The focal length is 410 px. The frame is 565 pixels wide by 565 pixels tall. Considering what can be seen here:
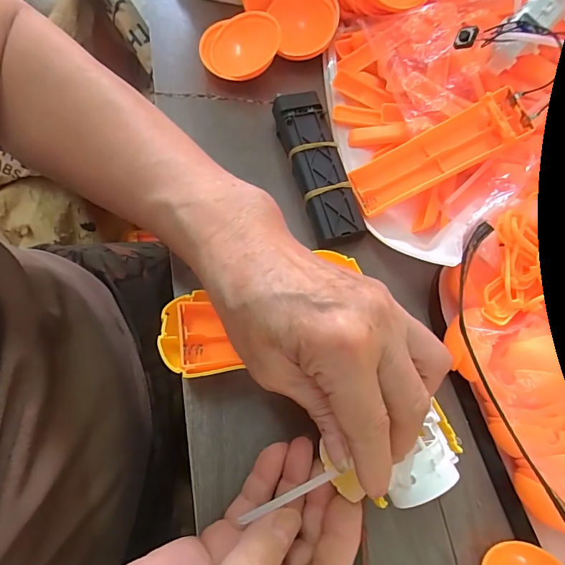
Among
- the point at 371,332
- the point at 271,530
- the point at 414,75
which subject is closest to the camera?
the point at 371,332

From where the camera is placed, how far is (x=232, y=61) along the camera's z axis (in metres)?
0.308

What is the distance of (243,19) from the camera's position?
0.314m

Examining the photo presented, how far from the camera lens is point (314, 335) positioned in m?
0.153

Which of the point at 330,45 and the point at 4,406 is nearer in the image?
the point at 4,406

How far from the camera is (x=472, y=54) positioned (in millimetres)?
281

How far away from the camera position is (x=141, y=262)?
1.311ft

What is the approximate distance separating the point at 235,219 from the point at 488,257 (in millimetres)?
168

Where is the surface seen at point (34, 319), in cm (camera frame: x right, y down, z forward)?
(-14.5, 2.2, 24.2)

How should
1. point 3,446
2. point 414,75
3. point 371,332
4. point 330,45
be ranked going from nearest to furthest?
point 371,332 → point 3,446 → point 414,75 → point 330,45

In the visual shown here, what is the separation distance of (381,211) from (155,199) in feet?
0.524

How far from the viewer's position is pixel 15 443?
0.692 feet

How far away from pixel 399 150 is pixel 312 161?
5.9 centimetres

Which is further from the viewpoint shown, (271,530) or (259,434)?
(259,434)

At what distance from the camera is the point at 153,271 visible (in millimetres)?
394

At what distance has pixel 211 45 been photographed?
312mm

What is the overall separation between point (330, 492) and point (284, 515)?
0.103 ft

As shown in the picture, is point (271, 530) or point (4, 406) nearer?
point (271, 530)

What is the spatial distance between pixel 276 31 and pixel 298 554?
32.5 centimetres

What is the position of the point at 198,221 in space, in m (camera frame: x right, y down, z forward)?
(-0.038, -0.027, 0.186)

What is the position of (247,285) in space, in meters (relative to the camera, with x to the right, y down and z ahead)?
(-0.014, 0.001, 0.170)

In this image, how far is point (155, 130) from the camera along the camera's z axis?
21.1cm

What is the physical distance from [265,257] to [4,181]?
0.562 meters
